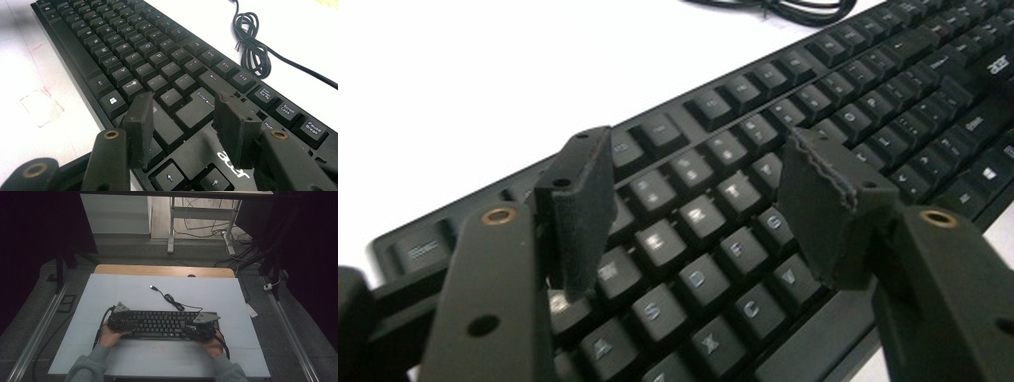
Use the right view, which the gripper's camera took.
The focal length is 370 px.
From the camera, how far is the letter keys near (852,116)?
6.8 in
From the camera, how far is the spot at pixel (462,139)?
6.2 in
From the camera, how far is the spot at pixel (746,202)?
5.5 in
